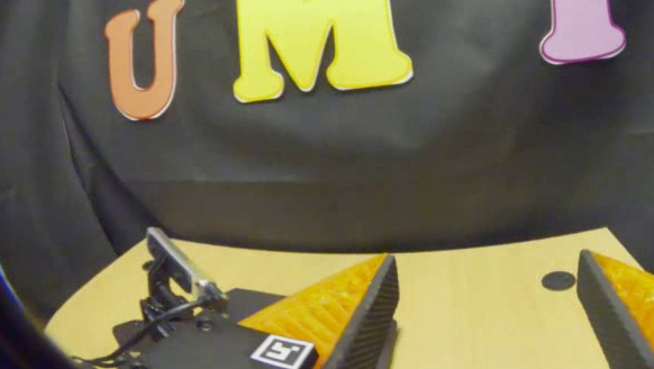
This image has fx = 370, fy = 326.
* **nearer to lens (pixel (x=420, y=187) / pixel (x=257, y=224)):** pixel (x=420, y=187)
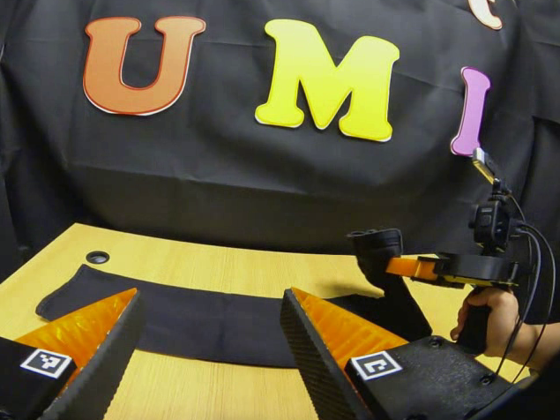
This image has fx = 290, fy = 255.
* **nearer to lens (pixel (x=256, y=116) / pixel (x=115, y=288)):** pixel (x=115, y=288)
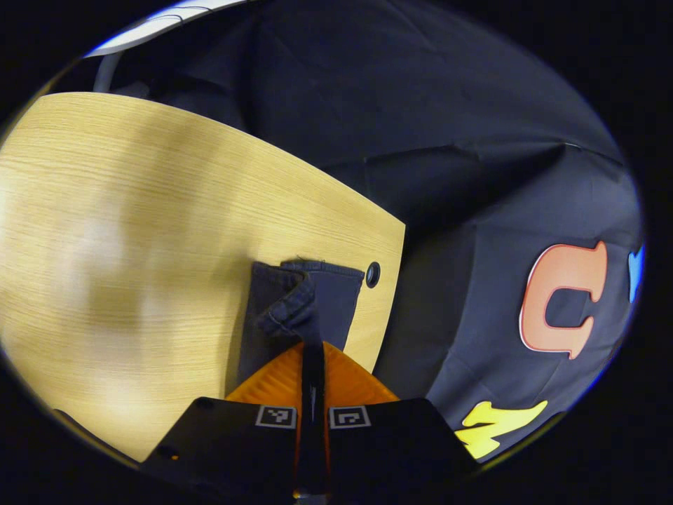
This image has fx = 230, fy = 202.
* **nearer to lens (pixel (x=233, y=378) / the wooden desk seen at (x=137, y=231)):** the wooden desk seen at (x=137, y=231)
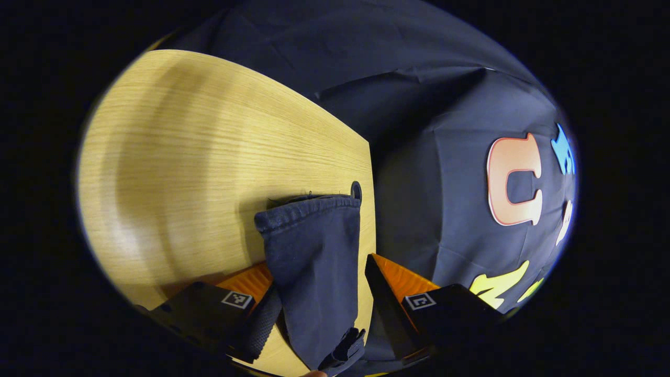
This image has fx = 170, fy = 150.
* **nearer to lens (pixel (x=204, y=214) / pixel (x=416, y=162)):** pixel (x=204, y=214)
